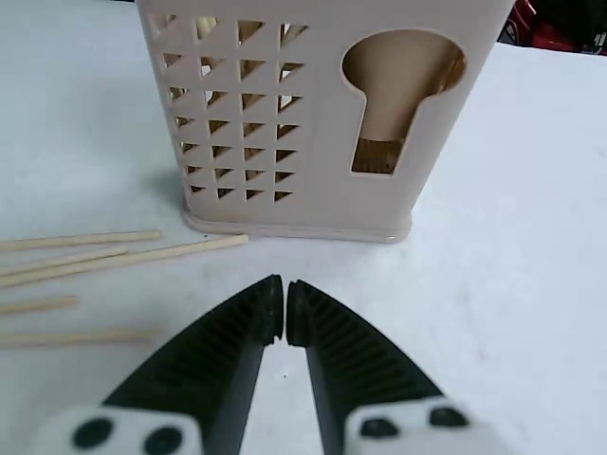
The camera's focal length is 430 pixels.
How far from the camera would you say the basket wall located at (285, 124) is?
About 19.3 cm from the camera.
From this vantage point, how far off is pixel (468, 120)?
Close to 34.3 cm.
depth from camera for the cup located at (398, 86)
Maybe 17.8 cm.
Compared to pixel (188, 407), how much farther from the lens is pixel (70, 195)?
My estimate is 18.3 cm.
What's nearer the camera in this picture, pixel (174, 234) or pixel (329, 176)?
I'd say pixel (329, 176).
